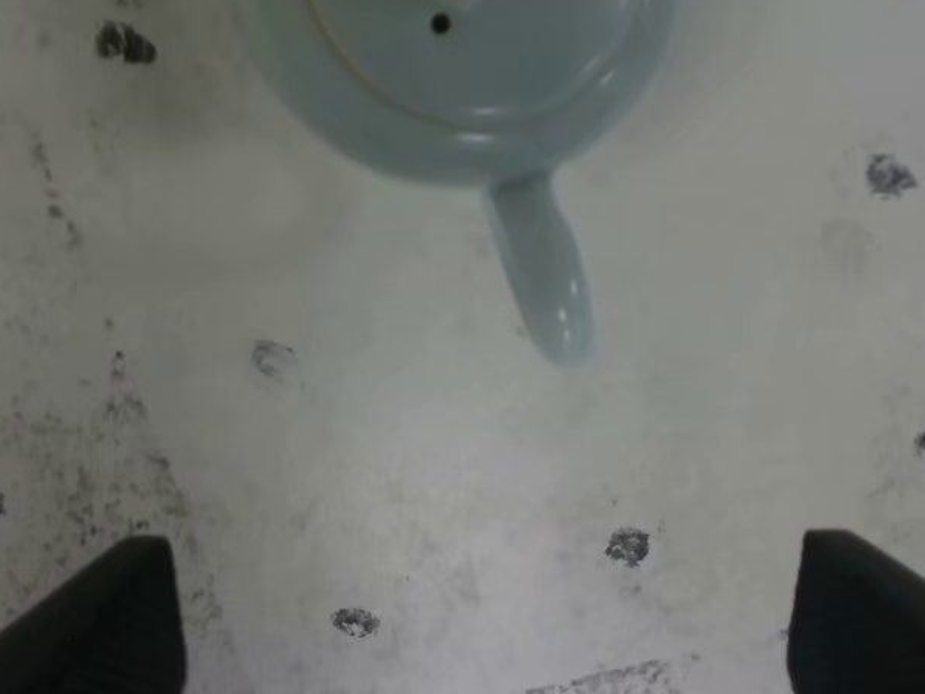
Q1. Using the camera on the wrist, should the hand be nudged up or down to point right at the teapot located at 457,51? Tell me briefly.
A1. Up, toward the teapot located at 457,51.

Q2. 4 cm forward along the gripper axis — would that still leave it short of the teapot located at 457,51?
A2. No

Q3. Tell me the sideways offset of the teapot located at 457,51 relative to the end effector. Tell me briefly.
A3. Around 0.6 cm to the left.

